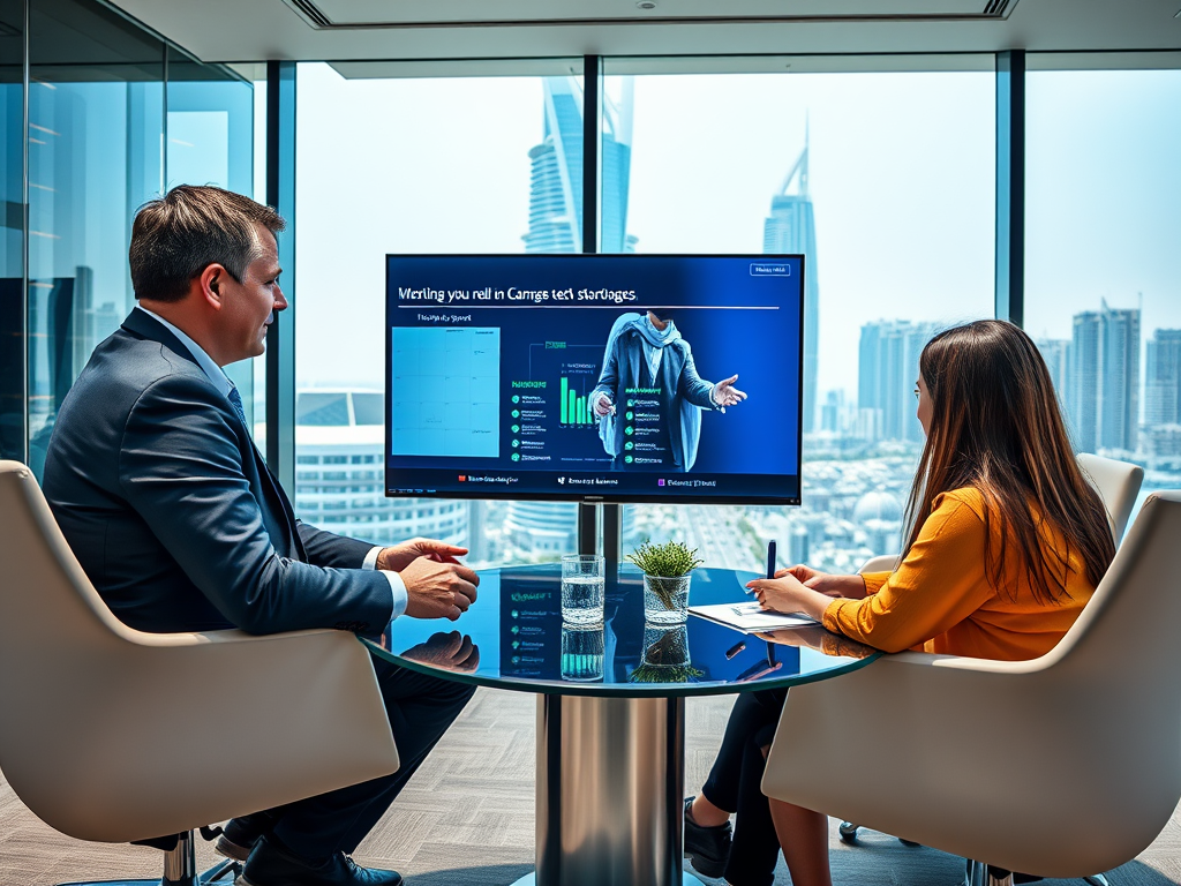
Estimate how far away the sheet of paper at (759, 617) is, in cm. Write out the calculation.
Edge pixels: (687, 610), (816, 623)
Physical size ≈ 26.1 cm
Size in pixels = √((816 - 687)² + (623 - 610)²) = 130 px
Focal length ≈ 930 px
Depth = focal length · physical size / size in pixels = 930 · 26.1 / 130 = 186.7 cm
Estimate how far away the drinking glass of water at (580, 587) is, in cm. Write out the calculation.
Edge pixels: (583, 555), (583, 629)
Physical size ≈ 14.6 cm
Size in pixels = 629 - 555 = 74 px
Depth = focal length · physical size / size in pixels = 930 · 14.6 / 74 = 183.5 cm
